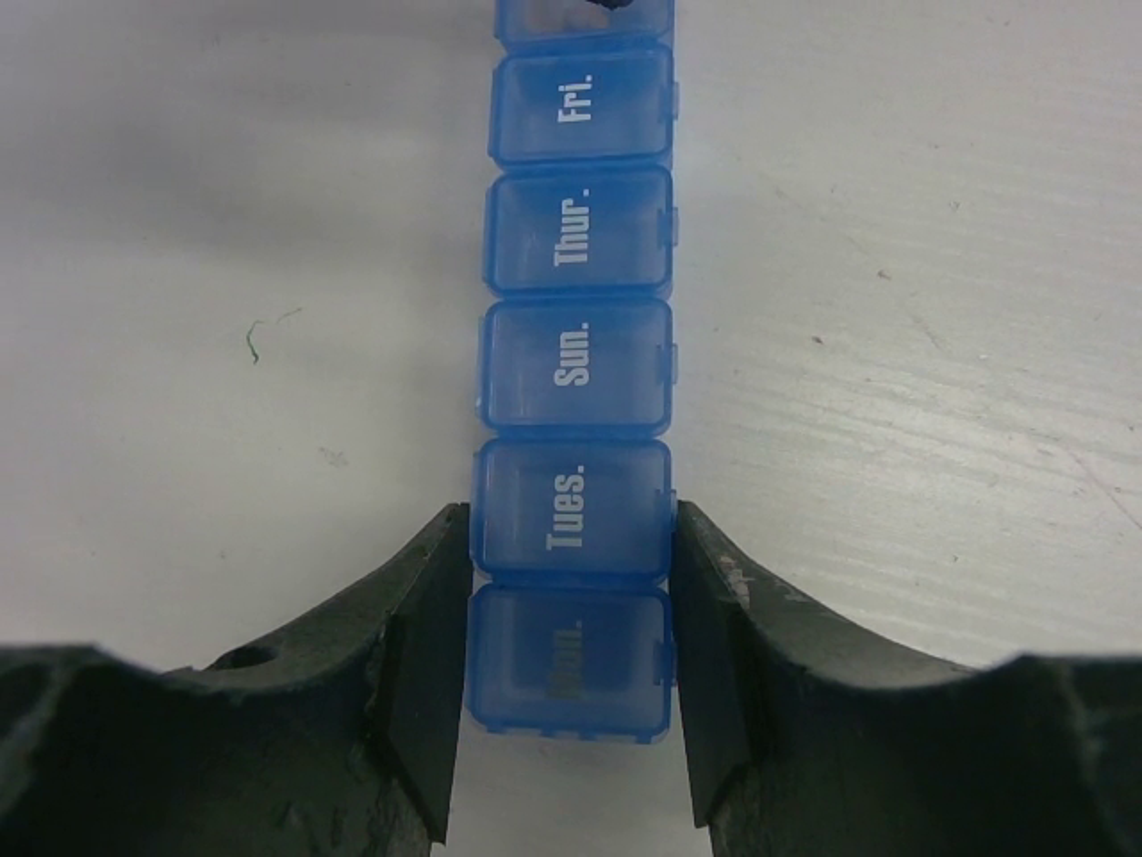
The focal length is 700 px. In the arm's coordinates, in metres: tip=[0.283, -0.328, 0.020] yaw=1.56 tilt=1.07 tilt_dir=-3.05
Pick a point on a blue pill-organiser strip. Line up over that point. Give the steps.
Blue pill-organiser strip: pixel (575, 366)
Going straight down, the gripper lands at: (571, 517)
Offset right in the picture ≈ 0.004 m
Offset up in the picture ≈ 0.030 m
Picture right, in the arm's axes = (cos(yaw), sin(yaw)) = (cos(1.56), sin(1.56)) = (0.011, 1.000)
Picture up, in the arm's axes = (-sin(yaw), cos(yaw)) = (-1.000, 0.011)
Move = offset right × picture right + offset up × picture up = 0.004 × (0.011, 1.000) + 0.030 × (-1.000, 0.011) = (-0.030, 0.004) m
Goal = tip + move = (0.283, -0.328) + (-0.030, 0.004) = (0.253, -0.324) m
Length of the move = √((-0.030)² + 0.004²) = 0.030 m
Lined up already (within 0.02 m)? 0.030 ≥ 0.02, so no
